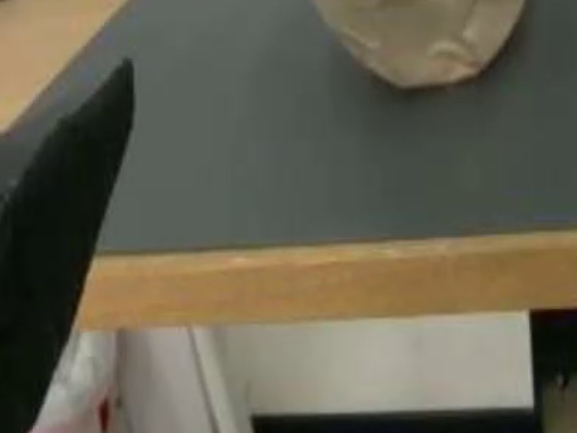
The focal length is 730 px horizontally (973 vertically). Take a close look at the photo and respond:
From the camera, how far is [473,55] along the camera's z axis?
1.066 feet

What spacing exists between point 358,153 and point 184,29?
194mm

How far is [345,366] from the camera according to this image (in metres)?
1.25

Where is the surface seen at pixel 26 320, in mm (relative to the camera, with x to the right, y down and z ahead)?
(-33, 10, 98)

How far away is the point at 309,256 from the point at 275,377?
3.383ft

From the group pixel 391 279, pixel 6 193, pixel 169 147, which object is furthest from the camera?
pixel 169 147

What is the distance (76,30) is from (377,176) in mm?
290

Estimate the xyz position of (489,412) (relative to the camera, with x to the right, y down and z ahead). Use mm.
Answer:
(339, 243, 1211)

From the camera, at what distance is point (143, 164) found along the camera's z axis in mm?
361

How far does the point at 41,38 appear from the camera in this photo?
1.708 ft

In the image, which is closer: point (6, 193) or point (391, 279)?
point (6, 193)

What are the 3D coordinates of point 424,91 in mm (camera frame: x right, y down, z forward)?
(67, -46, 347)

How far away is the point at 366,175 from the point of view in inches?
12.27

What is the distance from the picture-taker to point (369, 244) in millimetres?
280

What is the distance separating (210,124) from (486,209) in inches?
6.14

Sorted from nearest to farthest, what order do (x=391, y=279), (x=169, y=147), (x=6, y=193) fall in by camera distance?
(x=6, y=193), (x=391, y=279), (x=169, y=147)

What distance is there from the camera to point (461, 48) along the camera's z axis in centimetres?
31.9

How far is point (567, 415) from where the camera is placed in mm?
1220

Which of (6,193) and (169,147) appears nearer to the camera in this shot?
(6,193)

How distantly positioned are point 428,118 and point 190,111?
0.13 meters

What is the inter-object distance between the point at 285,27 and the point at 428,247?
0.20 m

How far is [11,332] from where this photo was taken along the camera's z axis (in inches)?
3.73
